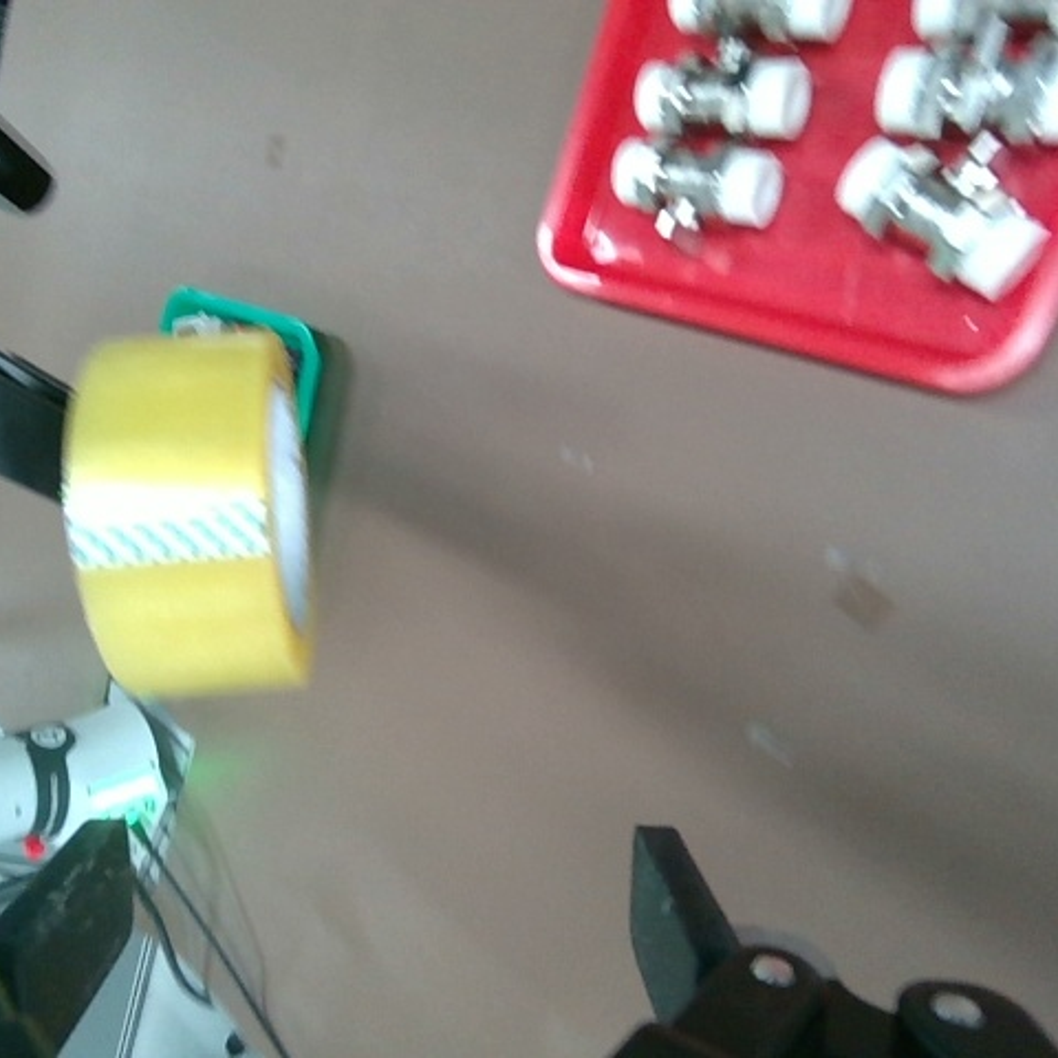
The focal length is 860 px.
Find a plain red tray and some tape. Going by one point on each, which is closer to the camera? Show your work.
Plain red tray: at (805, 285), depth: about 54.5 cm
Tape: at (184, 457), depth: about 25.8 cm
Compare the depths: 25.8 < 54.5
Closer to the camera: tape
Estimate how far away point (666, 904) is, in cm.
12.3
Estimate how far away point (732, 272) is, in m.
0.575
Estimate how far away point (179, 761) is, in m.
1.018
